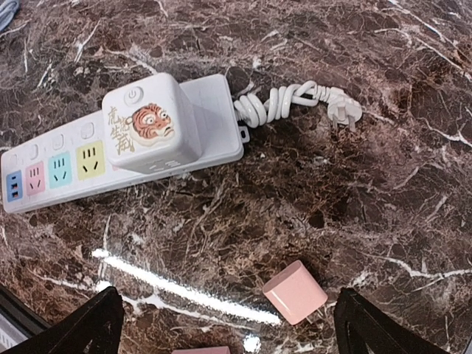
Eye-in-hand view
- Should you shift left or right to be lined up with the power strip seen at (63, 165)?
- left
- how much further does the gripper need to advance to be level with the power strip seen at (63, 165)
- 14.3 centimeters
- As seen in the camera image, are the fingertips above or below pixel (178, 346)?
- above
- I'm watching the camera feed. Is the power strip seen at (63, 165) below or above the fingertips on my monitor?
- above
